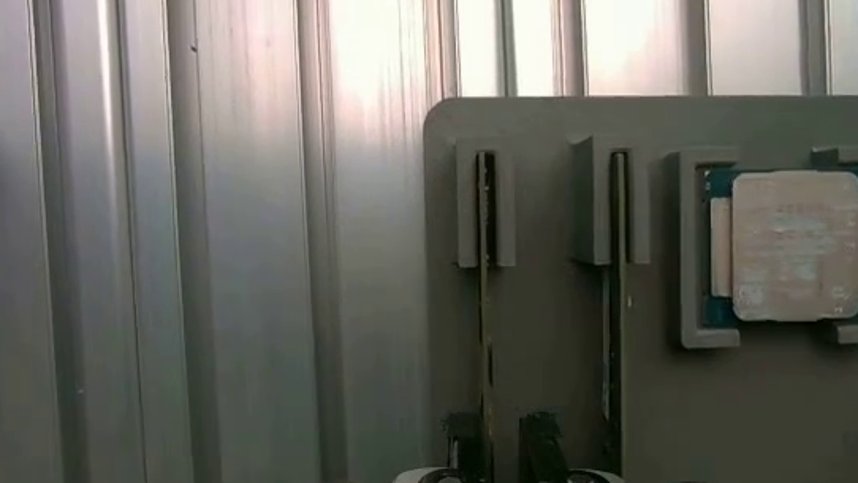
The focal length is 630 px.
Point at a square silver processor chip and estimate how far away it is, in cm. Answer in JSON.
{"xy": [801, 252], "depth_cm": 17.8}
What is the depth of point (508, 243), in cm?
16.6
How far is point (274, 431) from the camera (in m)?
0.195
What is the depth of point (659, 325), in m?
0.189
